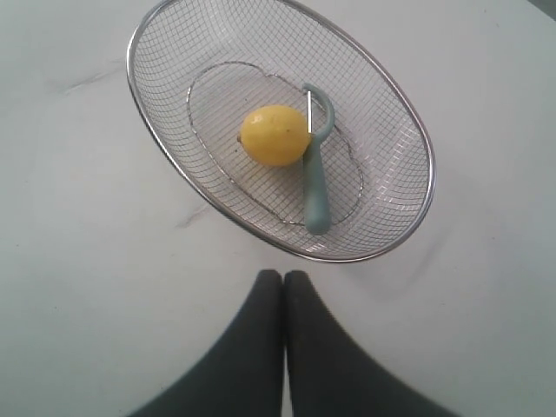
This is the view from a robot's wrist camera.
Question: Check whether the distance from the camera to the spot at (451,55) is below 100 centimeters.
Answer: yes

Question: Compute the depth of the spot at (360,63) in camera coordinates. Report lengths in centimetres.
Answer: 42.4 centimeters

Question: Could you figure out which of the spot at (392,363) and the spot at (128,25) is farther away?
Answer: the spot at (128,25)

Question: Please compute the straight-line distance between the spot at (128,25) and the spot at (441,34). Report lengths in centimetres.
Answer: 36.9 centimeters

